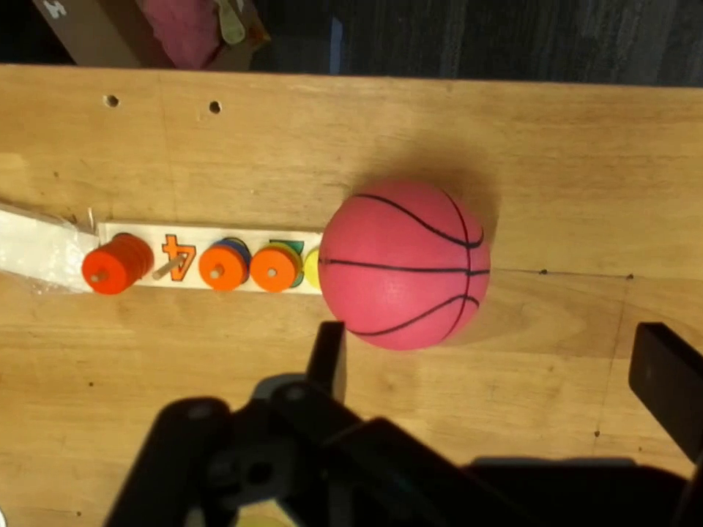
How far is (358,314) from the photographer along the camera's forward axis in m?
0.340

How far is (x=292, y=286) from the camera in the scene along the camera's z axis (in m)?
0.443

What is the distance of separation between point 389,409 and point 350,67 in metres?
0.938

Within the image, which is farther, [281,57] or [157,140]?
[281,57]

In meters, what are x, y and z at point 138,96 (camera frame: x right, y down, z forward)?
(-0.160, -0.127, 0.421)

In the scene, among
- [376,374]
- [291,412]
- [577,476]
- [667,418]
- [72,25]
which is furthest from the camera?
[72,25]

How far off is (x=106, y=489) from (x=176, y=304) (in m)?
0.240

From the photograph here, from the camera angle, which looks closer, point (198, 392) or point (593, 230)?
point (593, 230)

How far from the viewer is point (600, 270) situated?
0.418 meters

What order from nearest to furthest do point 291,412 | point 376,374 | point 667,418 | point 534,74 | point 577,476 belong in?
point 577,476 → point 291,412 → point 667,418 → point 376,374 → point 534,74

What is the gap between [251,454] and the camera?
0.369 feet

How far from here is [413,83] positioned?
0.388m

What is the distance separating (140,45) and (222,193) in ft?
2.865

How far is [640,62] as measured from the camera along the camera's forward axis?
3.751 ft

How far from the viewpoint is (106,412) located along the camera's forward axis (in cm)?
53.8

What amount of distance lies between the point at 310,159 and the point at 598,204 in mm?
225

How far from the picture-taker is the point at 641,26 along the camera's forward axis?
1.119 m

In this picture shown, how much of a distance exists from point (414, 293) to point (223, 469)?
22.3 centimetres

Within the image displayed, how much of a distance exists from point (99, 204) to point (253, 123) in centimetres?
15.1

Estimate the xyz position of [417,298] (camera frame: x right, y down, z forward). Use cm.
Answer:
(4.0, 2.2, 32.2)

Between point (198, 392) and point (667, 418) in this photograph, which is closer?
point (667, 418)

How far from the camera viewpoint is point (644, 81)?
1156mm

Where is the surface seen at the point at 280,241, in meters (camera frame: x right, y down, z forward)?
(-0.056, -0.017, 0.435)
